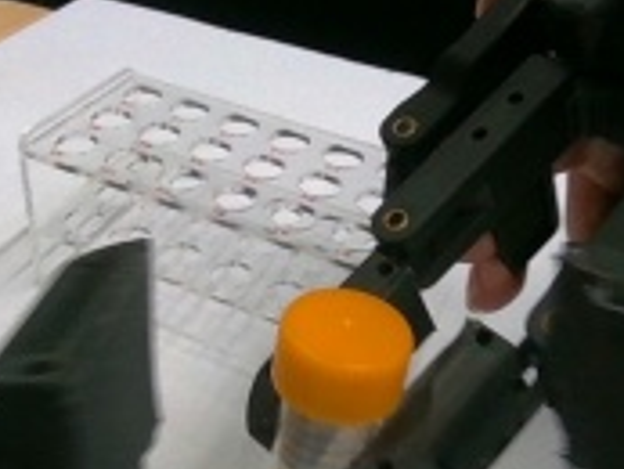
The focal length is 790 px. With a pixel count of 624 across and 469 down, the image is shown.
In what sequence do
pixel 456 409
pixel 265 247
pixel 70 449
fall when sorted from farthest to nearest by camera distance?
pixel 265 247 > pixel 456 409 > pixel 70 449

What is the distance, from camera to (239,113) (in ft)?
1.131

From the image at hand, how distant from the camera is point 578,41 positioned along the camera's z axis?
16.3 centimetres

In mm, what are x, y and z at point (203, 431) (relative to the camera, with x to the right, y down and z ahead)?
(-41, 74, 289)

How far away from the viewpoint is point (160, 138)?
326mm

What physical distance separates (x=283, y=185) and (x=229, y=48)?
0.284 meters

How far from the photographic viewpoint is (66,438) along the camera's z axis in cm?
7.1

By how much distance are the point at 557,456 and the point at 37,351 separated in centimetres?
26.4

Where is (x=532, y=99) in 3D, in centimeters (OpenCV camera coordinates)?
(4.4, -2.7, 16.2)

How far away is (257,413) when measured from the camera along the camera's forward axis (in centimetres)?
14.2

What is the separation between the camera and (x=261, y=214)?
11.36 inches

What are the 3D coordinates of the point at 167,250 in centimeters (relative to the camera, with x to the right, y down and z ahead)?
(-5.7, 0.7, 30.7)

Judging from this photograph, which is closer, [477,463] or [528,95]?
[477,463]

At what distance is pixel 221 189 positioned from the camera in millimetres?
299

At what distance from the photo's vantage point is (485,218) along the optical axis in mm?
167

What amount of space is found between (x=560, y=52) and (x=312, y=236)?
0.428 feet

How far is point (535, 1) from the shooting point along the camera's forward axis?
17.2 cm

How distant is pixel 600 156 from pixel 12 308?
0.247m

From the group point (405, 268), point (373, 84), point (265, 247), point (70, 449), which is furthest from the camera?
point (373, 84)

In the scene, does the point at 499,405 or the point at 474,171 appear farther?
the point at 474,171

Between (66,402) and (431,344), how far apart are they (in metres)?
0.281

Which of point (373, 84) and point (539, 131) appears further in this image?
point (373, 84)

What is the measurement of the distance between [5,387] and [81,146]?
0.248 m
